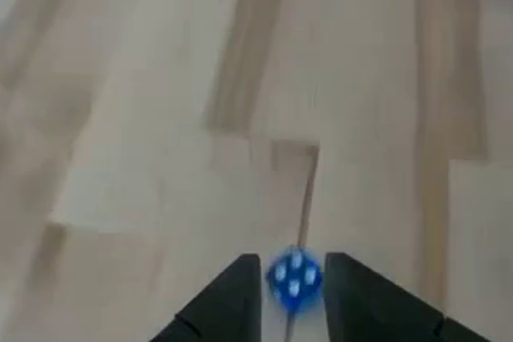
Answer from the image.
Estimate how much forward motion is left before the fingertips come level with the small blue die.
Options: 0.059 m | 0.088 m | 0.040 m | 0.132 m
0.040 m
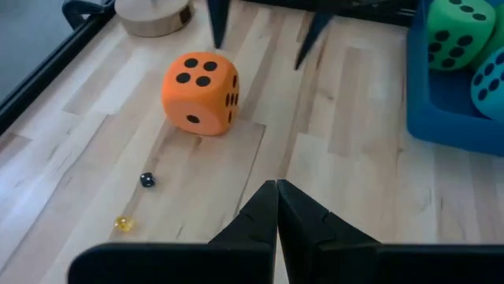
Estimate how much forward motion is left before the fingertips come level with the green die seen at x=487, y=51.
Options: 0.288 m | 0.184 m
0.288 m
